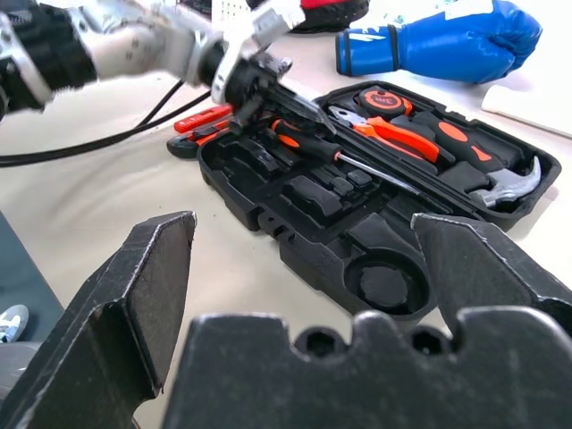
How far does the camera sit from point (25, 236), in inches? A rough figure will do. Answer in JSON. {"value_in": 11}
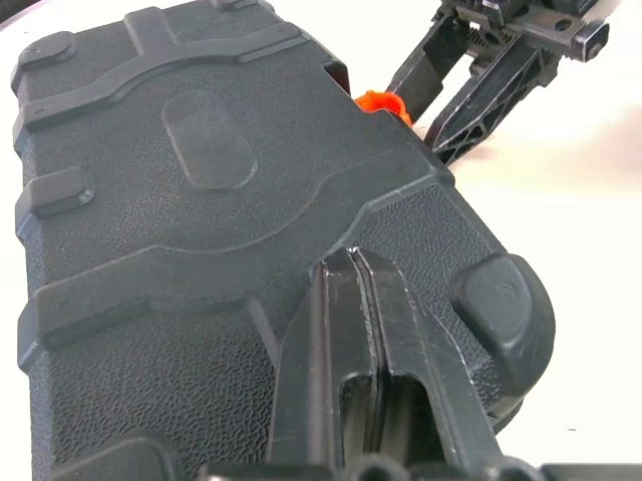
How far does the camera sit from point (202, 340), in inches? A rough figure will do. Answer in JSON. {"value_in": 4}
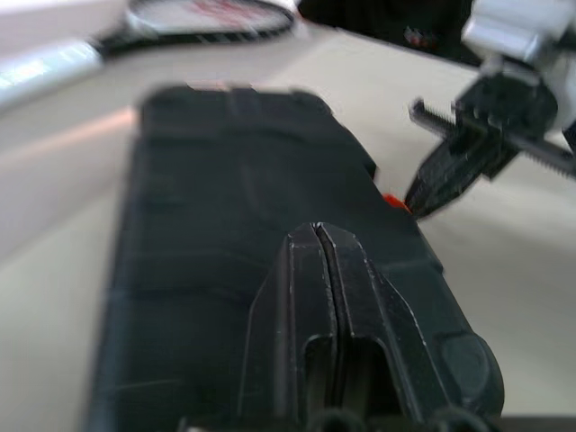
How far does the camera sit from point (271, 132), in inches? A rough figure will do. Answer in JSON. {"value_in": 9}
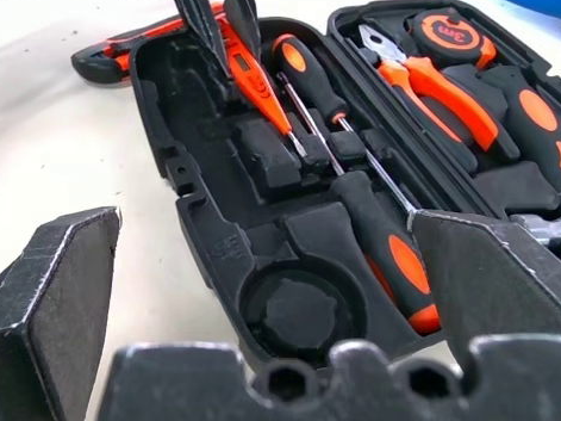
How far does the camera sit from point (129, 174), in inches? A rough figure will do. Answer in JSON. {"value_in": 10}
